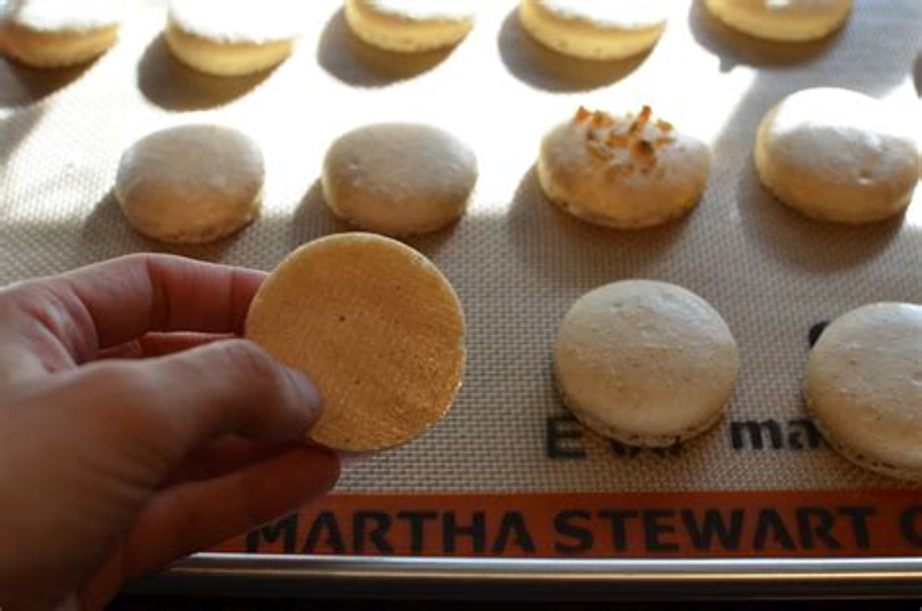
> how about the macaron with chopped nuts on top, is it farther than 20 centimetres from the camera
yep
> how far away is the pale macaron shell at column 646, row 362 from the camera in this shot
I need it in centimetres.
34.6 centimetres
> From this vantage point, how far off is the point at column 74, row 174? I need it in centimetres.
39.7 centimetres
